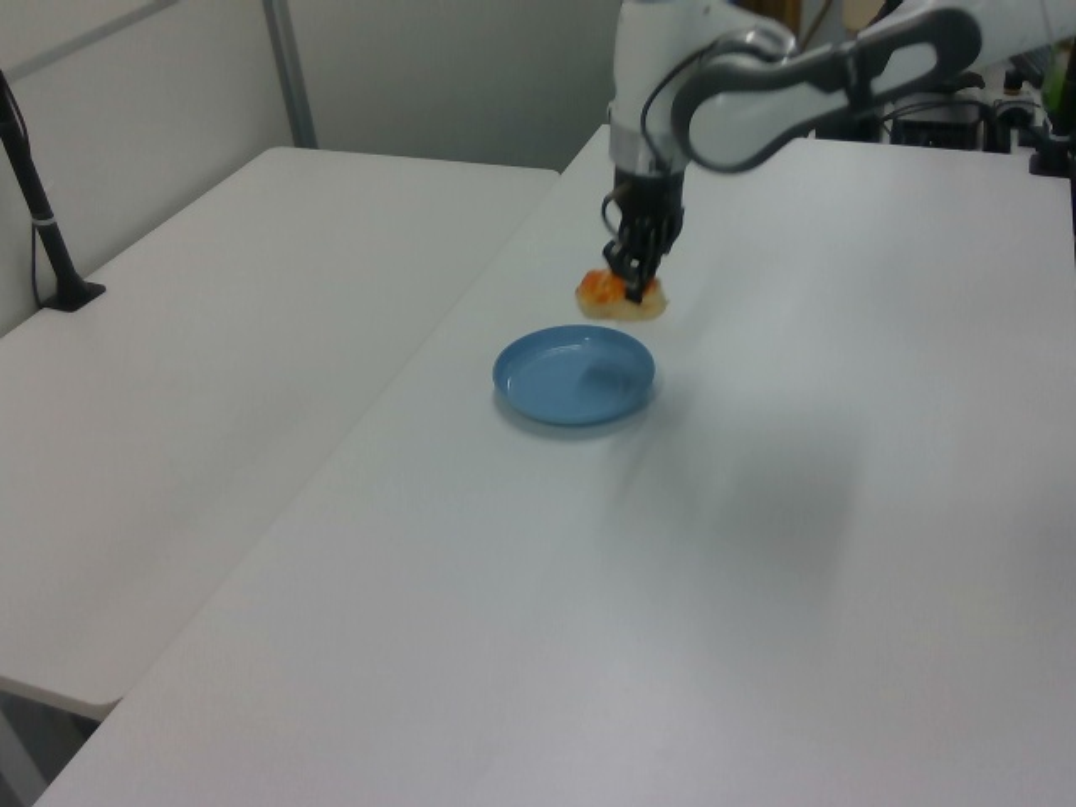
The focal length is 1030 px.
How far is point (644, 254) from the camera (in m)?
1.125
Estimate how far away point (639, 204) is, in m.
1.072
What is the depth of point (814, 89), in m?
0.860
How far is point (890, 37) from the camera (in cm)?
82.7
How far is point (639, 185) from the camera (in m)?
1.057
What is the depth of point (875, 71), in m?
0.841
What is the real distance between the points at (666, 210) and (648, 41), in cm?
18.9
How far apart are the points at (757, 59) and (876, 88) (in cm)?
10.7
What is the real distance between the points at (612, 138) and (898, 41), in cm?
30.8
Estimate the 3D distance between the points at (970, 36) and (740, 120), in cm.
18.9
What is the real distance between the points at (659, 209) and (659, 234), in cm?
6.4
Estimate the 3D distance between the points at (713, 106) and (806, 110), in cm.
7.8
